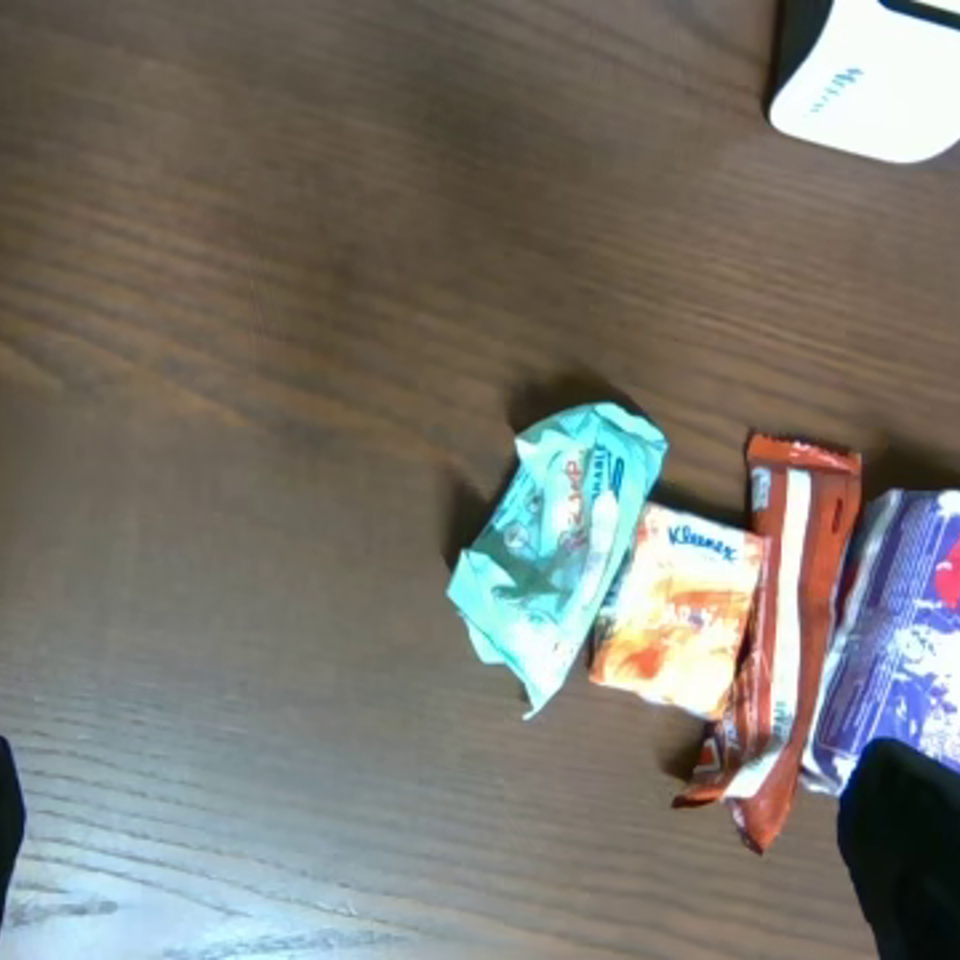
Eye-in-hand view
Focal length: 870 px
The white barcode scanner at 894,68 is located 0.37 metres from the end effector's fingertips.
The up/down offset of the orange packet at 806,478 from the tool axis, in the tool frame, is 0.08 metres down.
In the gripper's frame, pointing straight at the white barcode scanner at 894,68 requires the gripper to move up.
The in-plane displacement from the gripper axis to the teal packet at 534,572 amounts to 0.04 metres right and 0.10 metres down.
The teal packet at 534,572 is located 0.22 metres from the end effector's fingertips.
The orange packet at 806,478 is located 0.31 metres from the end effector's fingertips.
